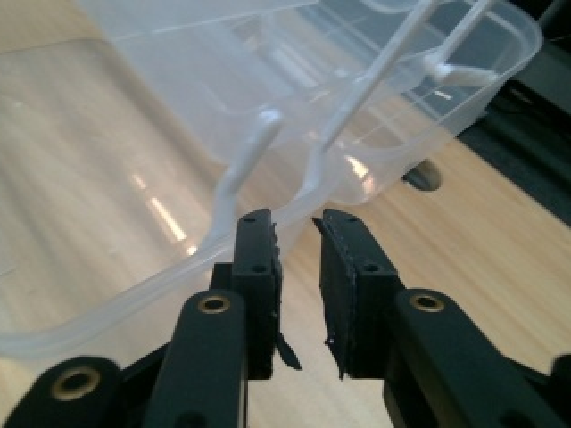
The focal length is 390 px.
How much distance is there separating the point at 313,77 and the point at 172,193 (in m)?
0.21

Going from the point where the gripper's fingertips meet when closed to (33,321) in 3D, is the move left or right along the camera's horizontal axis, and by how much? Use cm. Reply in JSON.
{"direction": "left", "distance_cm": 14.9}

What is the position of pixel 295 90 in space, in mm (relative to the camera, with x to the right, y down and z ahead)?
(9, -125, 392)

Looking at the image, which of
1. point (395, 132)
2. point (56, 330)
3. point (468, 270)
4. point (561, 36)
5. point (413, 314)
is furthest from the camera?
point (561, 36)

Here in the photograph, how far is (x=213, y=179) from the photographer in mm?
308

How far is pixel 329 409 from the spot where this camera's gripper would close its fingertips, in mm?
164

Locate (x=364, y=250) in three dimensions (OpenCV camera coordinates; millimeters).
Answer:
(17, 8, 85)

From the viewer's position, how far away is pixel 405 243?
323 millimetres

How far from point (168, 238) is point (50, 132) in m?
0.13

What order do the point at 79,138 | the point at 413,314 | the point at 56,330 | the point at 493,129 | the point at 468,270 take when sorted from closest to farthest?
the point at 413,314
the point at 56,330
the point at 79,138
the point at 468,270
the point at 493,129

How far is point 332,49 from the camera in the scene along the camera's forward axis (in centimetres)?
45.6

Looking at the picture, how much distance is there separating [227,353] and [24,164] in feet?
0.94

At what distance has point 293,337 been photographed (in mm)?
252

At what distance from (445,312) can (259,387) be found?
187mm

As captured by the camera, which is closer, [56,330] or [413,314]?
[413,314]

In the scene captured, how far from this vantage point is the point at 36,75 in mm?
326

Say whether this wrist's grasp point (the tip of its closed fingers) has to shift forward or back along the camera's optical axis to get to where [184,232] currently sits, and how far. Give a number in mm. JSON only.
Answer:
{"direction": "forward", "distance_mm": 162}

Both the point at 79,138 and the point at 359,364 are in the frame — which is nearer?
the point at 359,364

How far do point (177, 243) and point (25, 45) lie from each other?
0.839 ft

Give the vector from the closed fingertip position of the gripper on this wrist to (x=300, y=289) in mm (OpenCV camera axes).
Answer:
(8, 47, 161)

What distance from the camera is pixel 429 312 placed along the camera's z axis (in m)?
0.07

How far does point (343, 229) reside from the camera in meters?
0.10

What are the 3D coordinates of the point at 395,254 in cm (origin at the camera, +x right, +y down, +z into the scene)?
(8.7, 3.2, 31.3)

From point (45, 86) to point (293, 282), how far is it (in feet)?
0.88

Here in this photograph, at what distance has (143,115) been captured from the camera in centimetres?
32.9

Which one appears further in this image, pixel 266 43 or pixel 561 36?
pixel 561 36

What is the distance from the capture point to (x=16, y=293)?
223 mm
